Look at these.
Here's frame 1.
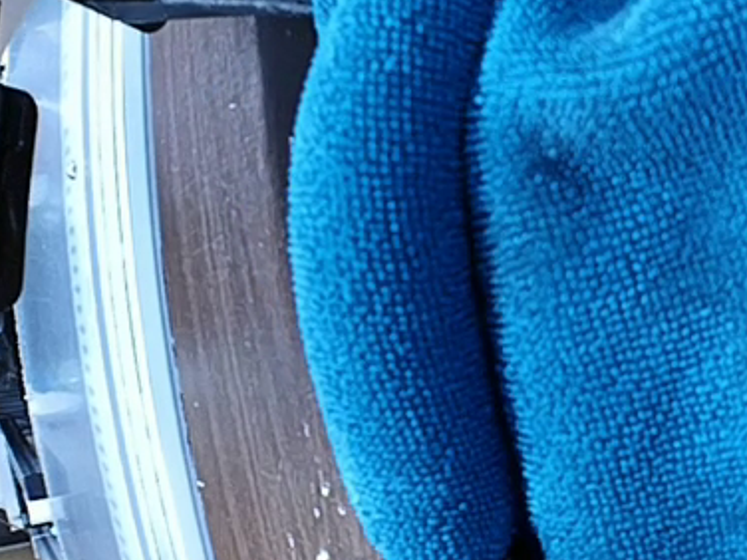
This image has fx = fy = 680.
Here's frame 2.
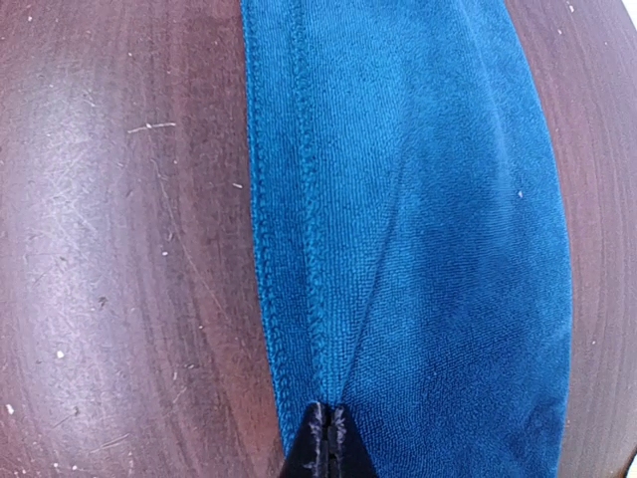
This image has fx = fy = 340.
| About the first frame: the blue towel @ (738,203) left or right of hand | Right |
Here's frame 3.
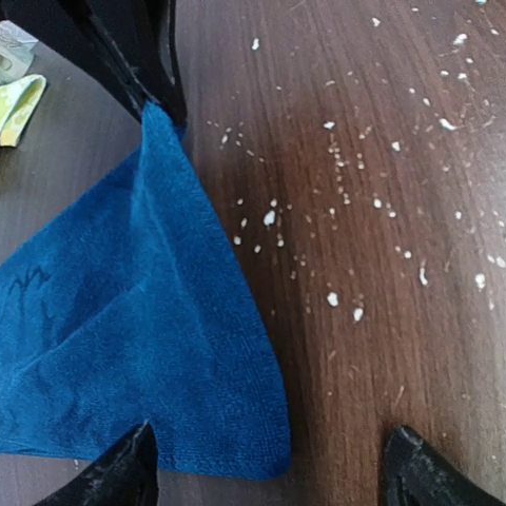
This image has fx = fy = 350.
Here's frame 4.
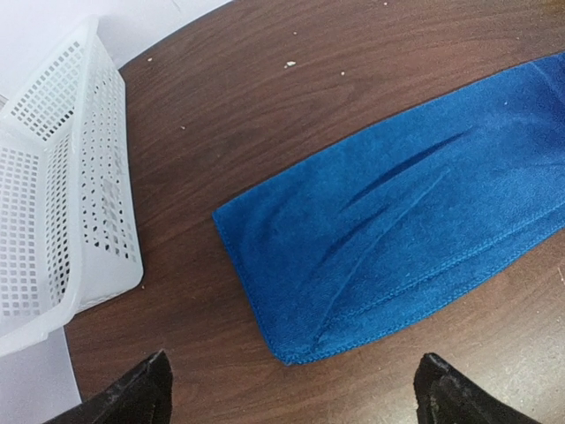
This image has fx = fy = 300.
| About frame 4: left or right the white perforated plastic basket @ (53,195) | Left |
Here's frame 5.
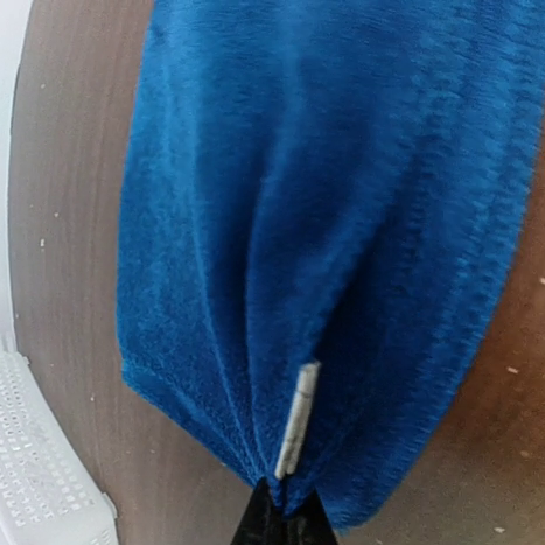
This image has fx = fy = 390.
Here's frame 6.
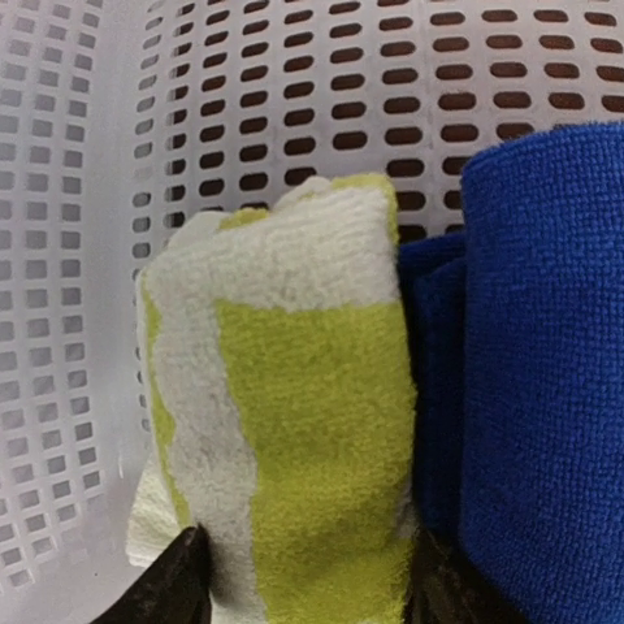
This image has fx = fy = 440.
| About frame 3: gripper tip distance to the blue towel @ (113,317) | 3.8in |
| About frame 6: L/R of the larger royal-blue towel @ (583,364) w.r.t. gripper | Right |
